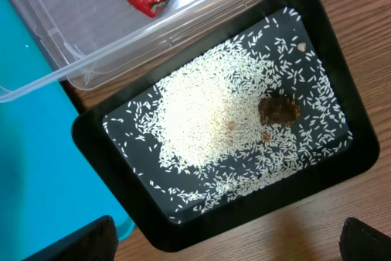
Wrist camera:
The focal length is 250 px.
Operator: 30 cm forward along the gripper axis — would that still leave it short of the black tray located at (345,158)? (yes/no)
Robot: no
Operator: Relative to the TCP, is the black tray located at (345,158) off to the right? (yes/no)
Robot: yes
